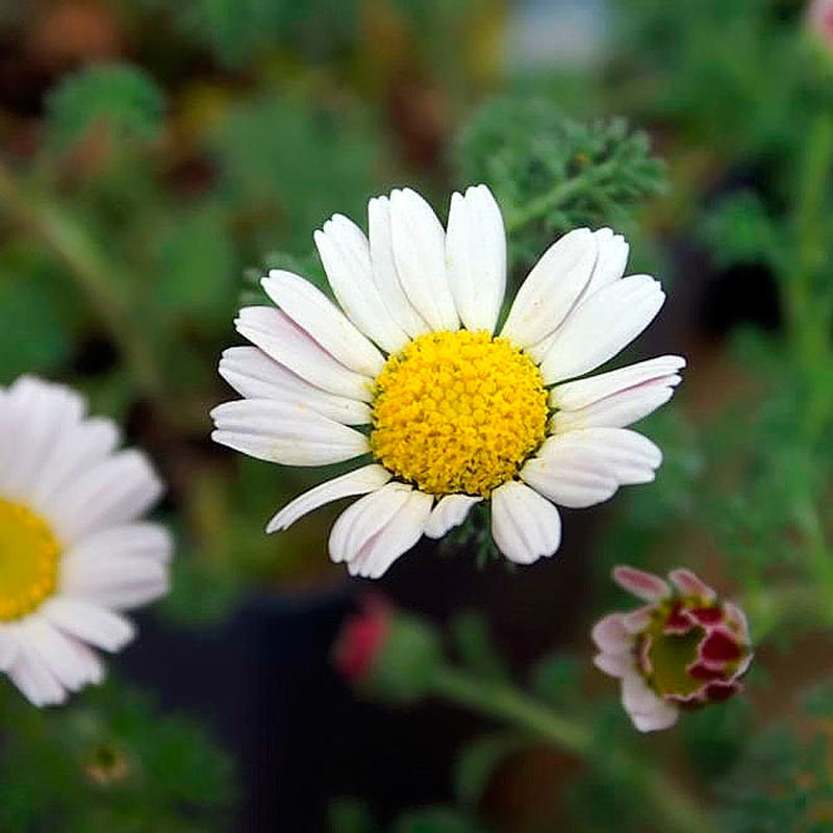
> distance from camera to the out-of-focus leaf at 555,171 in millimetres? Roughly is fine.
188
> What distance is the flower bud at 672,648 from the camera at in millimetres? Roughly is fine.
181
> what is distance between the out-of-focus leaf at 555,171 and the flower bud at 672,648
Use millimetres. Roughly is fine.
42
> So is the white petal at 284,432 further from the camera than 70 mm, would you say?
Yes.
> From where this photo was taken, how far away is pixel 328,376 in millimetres? Roughly is fine.
176
